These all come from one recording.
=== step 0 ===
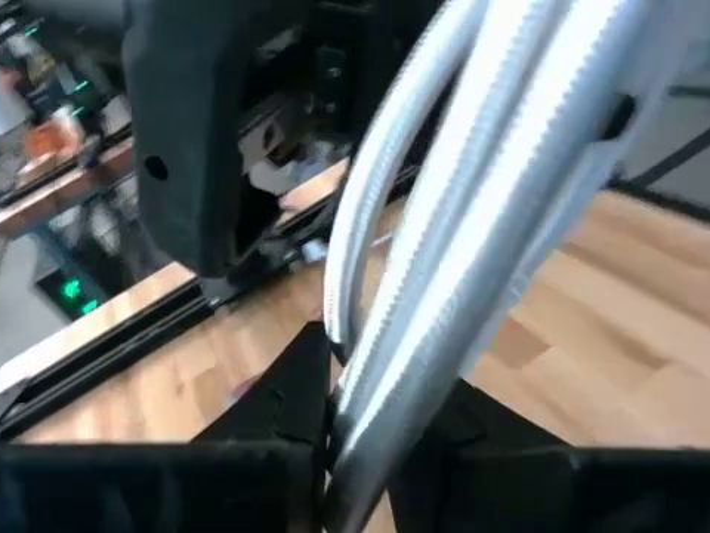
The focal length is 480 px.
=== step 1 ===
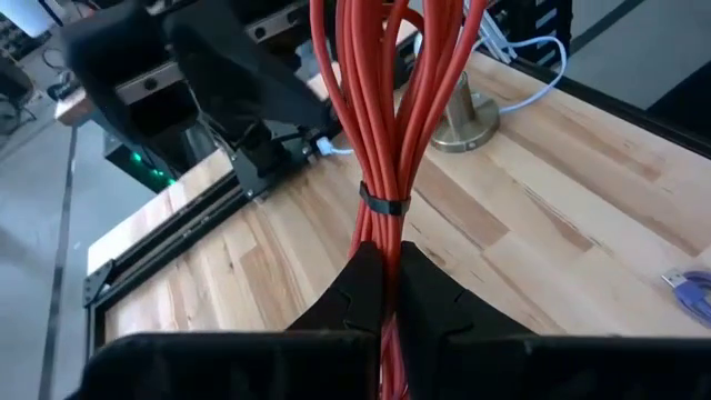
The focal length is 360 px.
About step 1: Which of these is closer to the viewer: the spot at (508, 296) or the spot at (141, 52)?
the spot at (141, 52)
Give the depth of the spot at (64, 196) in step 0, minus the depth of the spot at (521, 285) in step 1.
105.5 cm
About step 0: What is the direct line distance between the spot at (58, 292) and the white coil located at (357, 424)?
212.9 cm
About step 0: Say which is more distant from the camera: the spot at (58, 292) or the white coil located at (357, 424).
the spot at (58, 292)
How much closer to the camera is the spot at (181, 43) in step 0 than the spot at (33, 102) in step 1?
455.4 cm
